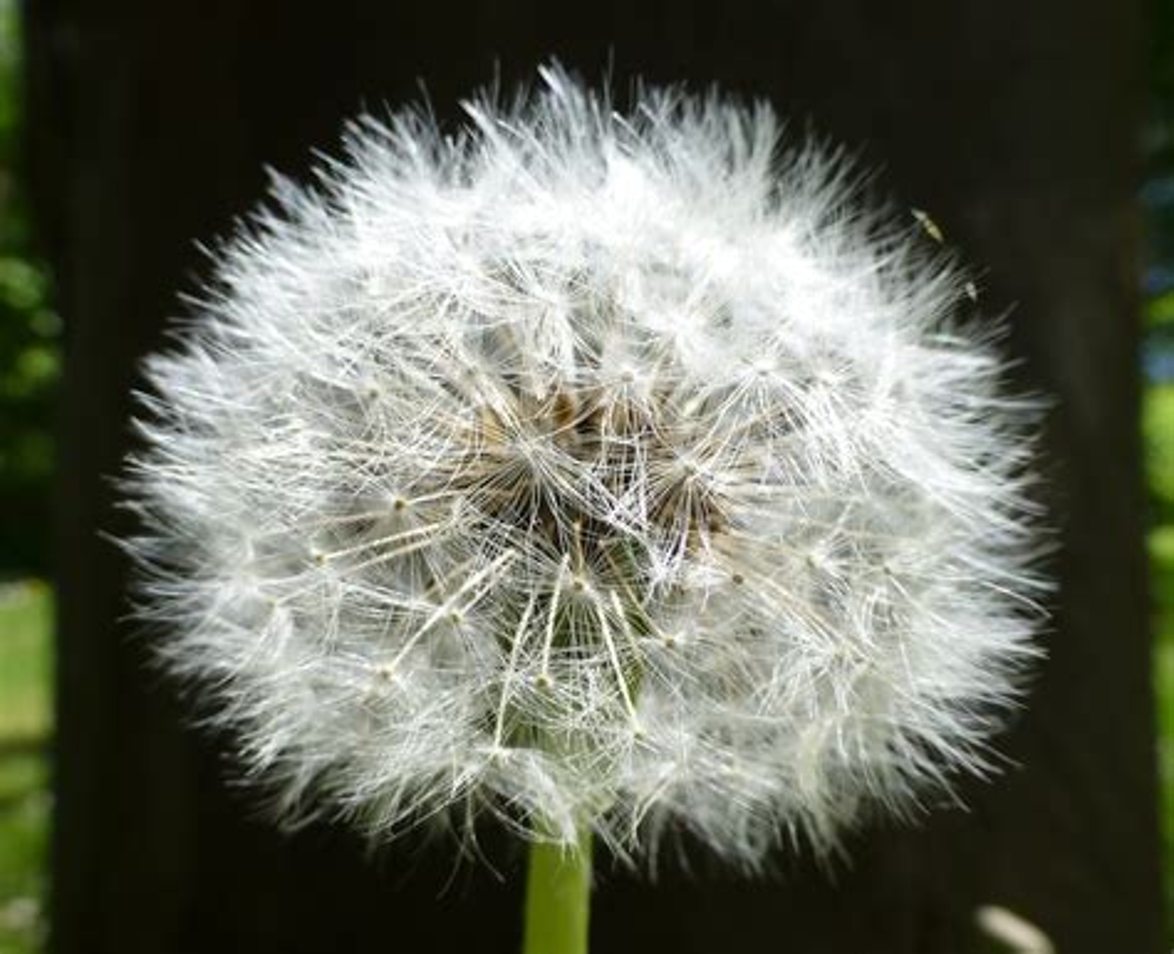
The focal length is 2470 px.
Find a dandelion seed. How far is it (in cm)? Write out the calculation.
Pixel: (590, 486)
Endpoints: (144, 427), (1036, 546)
Size in the image = sqrt((1036 - 144)**2 + (546 - 427)**2) = 900 px
True size ~ 4.6 cm
Distance = focal length * true size / size in the image = 2470 * 4.6 / 900 = 12.6 cm
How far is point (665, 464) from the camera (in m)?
0.12
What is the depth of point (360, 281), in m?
0.13
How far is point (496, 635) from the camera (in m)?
0.12
